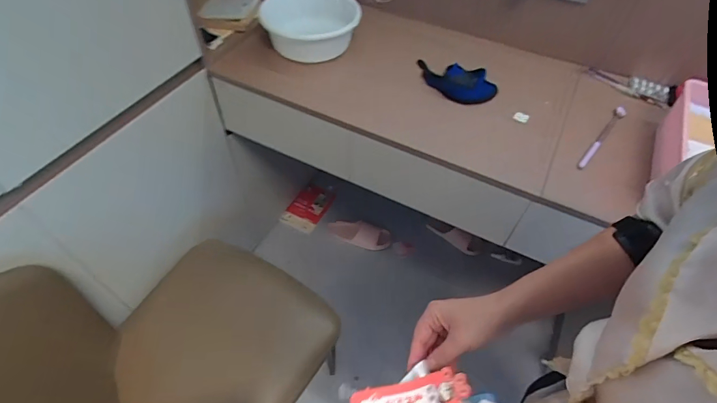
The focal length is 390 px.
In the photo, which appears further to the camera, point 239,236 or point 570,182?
point 239,236

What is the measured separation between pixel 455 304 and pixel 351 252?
45.15 inches

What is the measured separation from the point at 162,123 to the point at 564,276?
1022 mm

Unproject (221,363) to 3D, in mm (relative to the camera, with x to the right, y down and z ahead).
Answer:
(-320, 378, 887)

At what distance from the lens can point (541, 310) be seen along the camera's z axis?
0.417m

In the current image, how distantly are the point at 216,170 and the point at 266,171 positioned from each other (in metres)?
0.162

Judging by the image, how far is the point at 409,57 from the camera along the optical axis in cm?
102.8

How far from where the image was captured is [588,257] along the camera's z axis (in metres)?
0.417

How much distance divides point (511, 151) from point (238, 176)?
84.9 cm

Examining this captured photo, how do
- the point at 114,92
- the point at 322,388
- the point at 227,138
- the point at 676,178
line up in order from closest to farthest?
the point at 676,178
the point at 114,92
the point at 227,138
the point at 322,388

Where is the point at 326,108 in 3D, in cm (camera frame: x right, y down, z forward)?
(-7.5, -21.6, 90.8)

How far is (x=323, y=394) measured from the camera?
4.509 ft

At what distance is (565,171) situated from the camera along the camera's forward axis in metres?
0.786

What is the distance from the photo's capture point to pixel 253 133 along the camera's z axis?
1035 millimetres

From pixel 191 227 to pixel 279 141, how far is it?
0.591 metres

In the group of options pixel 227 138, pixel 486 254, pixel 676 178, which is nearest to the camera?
pixel 676 178

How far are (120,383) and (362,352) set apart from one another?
899mm

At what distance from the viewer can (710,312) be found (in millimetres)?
216

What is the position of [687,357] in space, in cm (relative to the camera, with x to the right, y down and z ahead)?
(16.7, 8.0, 20.0)

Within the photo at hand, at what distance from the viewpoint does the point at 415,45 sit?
1043 mm

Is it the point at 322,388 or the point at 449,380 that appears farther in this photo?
the point at 322,388

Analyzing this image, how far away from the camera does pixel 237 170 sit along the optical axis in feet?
4.129

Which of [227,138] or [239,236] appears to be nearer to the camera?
[227,138]
